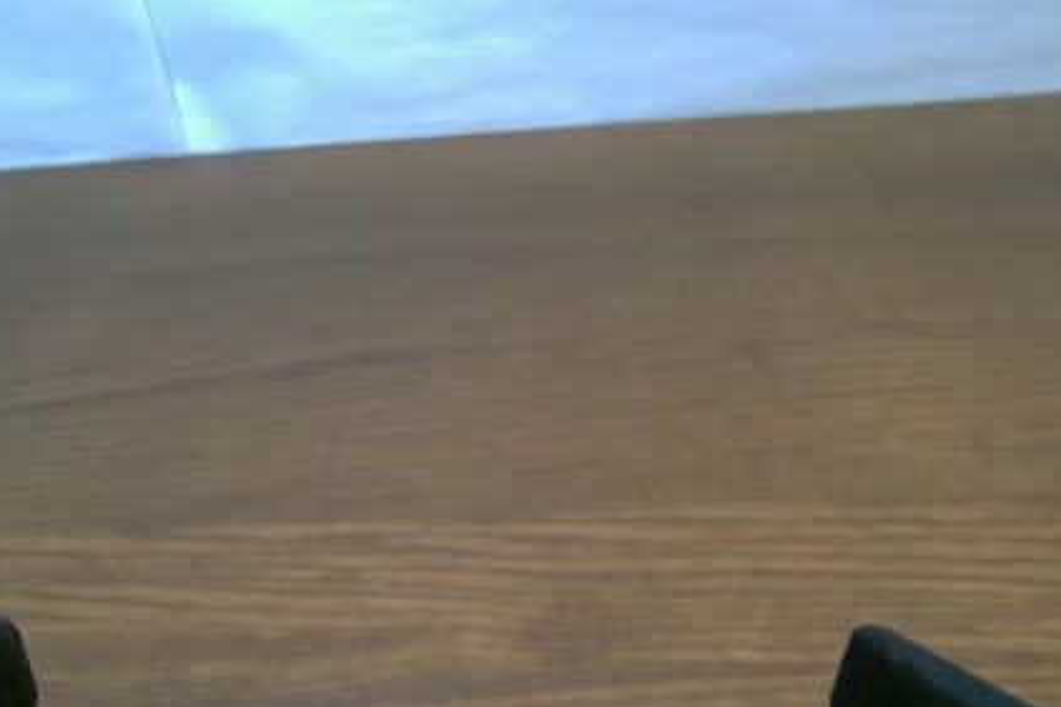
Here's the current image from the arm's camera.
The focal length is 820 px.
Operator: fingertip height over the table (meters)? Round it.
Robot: The drop is 0.19 m.
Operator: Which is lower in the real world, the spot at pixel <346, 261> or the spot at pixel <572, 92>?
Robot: The spot at pixel <346, 261> is lower.
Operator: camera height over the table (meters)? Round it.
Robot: The camera is at 0.28 m.
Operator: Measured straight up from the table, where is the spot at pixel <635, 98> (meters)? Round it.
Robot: It's 0.02 m up.
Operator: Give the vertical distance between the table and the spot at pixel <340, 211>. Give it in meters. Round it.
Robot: It's 0.00 m up.
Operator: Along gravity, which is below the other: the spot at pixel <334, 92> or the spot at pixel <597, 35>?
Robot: The spot at pixel <334, 92> is lower.
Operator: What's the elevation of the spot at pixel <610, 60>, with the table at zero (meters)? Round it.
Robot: Its height is 0.05 m.
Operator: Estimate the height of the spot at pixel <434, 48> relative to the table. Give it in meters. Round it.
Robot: It's 0.07 m up.
